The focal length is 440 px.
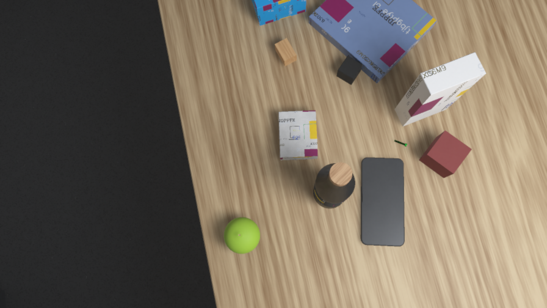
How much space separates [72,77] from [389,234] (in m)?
1.480

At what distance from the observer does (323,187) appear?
65.6 cm

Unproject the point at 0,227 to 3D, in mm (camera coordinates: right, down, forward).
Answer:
(-1028, 277, 1674)

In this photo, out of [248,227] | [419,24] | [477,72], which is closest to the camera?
[477,72]

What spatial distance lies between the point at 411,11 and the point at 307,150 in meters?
0.333

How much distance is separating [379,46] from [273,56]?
0.203 m

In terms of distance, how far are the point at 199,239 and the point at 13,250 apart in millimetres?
698

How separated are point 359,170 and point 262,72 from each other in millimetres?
266

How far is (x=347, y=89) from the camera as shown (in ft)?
2.789

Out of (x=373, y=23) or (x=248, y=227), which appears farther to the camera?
(x=373, y=23)

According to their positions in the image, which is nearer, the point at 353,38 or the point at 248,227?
the point at 248,227

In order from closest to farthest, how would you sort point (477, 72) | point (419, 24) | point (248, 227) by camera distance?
point (477, 72) < point (248, 227) < point (419, 24)

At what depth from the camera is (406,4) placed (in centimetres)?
84.6

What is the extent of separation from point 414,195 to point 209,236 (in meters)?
0.380

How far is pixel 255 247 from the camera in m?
0.771

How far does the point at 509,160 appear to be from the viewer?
807mm

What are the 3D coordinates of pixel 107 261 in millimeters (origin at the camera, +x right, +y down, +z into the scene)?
(-606, 392, 1626)

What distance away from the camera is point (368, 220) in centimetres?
79.3

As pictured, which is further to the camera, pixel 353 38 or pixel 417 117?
pixel 353 38

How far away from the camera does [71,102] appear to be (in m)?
1.754

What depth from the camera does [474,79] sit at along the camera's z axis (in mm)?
659

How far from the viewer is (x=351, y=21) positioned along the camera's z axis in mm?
846

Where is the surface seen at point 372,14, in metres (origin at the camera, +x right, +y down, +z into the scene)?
(0.189, -0.265, 0.846)
